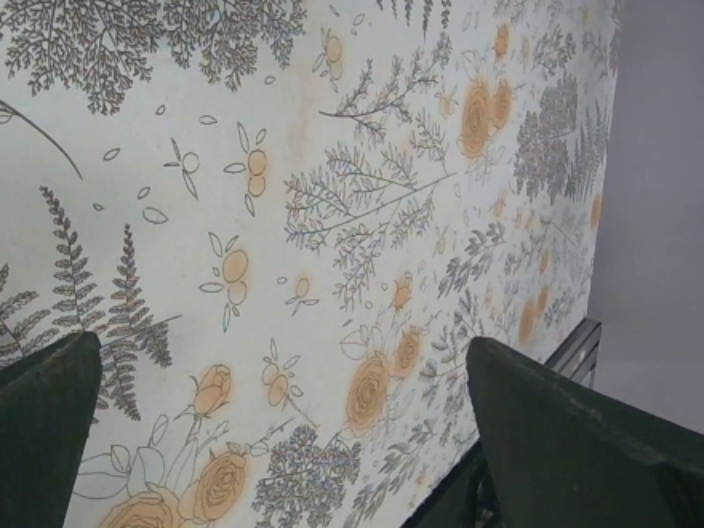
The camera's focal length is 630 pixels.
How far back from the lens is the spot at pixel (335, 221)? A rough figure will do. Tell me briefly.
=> The camera sees the spot at pixel (335, 221) at a depth of 0.26 metres.
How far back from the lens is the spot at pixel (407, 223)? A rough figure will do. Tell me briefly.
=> The camera sees the spot at pixel (407, 223) at a depth of 0.32 metres.
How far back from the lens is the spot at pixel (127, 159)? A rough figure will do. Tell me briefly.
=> The camera sees the spot at pixel (127, 159) at a depth of 0.17 metres.
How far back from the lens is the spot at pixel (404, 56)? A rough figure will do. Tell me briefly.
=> The camera sees the spot at pixel (404, 56) at a depth of 0.29 metres.
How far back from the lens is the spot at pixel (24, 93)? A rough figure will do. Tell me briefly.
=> The camera sees the spot at pixel (24, 93) at a depth of 0.14 metres.
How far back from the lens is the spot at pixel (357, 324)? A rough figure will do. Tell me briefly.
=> The camera sees the spot at pixel (357, 324) at a depth of 0.29 metres.
